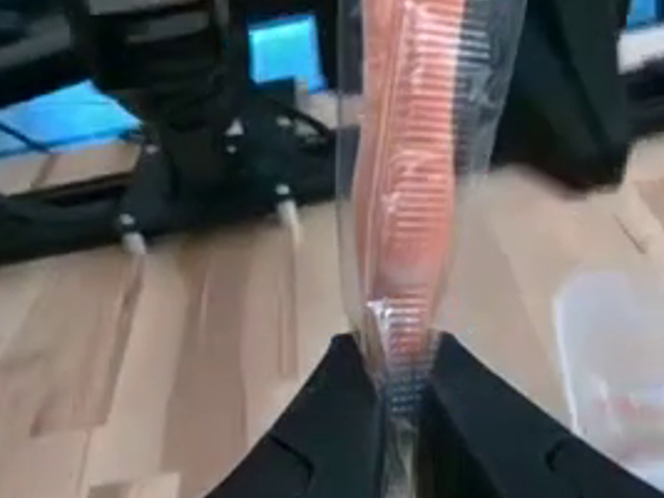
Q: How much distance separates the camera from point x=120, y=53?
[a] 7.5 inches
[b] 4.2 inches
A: a
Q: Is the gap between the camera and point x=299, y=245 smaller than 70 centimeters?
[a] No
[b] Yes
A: b
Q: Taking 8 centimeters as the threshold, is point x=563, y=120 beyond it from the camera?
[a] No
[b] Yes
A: b
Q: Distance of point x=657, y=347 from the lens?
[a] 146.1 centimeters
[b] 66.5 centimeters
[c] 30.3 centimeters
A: c
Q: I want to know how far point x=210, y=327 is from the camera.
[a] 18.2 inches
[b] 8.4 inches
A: a
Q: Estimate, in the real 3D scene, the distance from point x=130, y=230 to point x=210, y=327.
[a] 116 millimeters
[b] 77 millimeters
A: a
